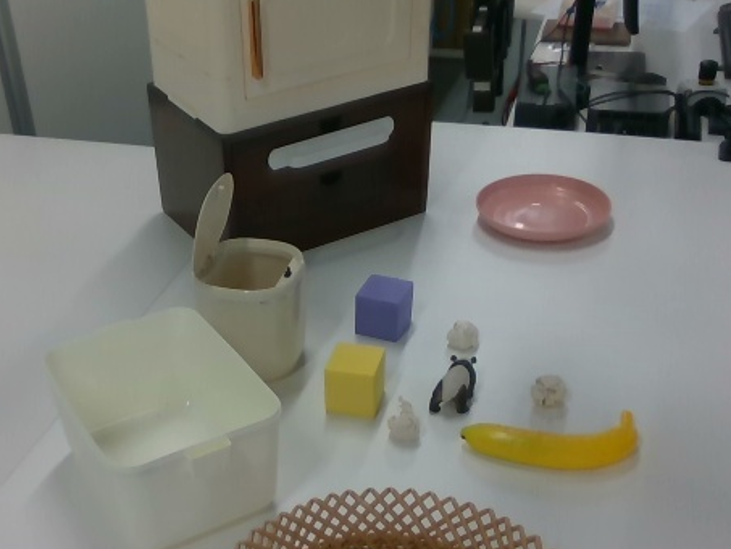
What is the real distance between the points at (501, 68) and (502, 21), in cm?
7.6
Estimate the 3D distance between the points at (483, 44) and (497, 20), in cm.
4.5
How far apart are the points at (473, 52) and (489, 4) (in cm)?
4.7
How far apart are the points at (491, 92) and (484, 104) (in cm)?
1.3
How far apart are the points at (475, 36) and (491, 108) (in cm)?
9.9
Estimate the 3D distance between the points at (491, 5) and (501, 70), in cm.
10.4
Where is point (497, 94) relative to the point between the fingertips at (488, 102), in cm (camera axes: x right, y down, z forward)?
1.3, -1.2, 1.2
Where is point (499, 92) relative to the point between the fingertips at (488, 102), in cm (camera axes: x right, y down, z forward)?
1.5, -1.3, 1.0
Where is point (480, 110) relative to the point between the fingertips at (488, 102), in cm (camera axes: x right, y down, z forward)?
-1.3, 1.4, -1.8
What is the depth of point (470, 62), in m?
0.99
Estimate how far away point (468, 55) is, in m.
0.98
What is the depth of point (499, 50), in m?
1.00
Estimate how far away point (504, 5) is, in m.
1.00
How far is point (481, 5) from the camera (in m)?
0.97
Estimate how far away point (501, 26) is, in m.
0.99
